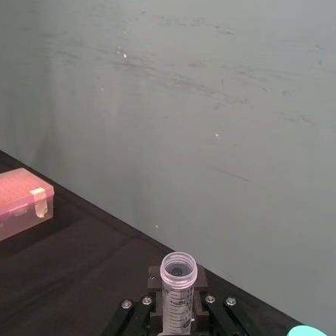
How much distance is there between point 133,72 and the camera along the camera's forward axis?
2.601 feet

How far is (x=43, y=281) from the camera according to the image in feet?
1.132

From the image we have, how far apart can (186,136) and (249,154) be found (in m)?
0.168

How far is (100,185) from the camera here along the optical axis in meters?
1.013

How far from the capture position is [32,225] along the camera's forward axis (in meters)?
0.422

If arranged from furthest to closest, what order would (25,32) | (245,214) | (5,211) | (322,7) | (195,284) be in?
(25,32) > (245,214) > (322,7) > (5,211) > (195,284)

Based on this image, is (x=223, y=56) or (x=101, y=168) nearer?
(x=223, y=56)

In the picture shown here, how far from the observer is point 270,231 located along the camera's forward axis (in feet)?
2.357

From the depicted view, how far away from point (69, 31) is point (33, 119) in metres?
0.386

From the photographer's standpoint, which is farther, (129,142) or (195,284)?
(129,142)

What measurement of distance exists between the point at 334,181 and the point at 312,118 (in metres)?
0.137

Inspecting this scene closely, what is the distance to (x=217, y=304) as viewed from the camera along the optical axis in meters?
0.134

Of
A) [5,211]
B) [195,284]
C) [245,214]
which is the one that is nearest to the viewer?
[195,284]

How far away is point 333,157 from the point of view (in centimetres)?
58.9

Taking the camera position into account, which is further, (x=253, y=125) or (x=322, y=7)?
(x=253, y=125)

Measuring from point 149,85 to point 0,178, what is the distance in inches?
18.44

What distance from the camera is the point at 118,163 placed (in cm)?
92.8

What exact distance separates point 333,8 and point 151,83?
0.424m

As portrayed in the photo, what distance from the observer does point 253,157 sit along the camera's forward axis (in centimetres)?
68.2

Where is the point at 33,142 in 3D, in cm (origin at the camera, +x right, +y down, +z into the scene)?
(-53.4, -10.3, 116.0)

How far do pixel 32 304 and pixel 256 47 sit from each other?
592mm

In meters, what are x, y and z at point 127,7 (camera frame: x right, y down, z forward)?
(-0.101, -0.407, 0.746)

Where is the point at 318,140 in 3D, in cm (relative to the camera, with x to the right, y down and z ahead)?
(30.2, -5.5, 59.5)
